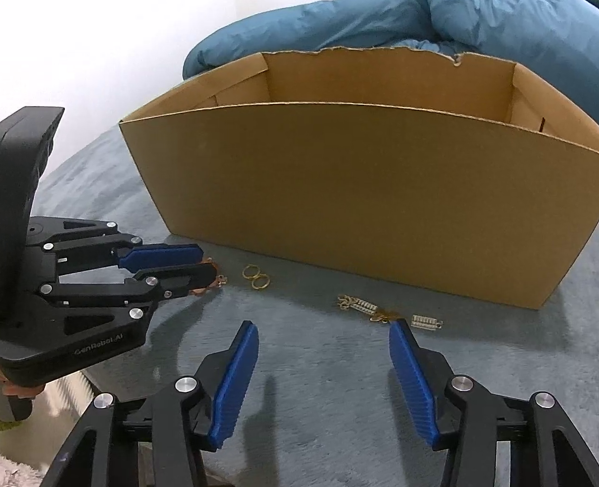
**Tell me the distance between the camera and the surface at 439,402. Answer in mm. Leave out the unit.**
64

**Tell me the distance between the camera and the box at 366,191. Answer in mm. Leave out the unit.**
131

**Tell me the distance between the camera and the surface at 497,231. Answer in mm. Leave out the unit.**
114

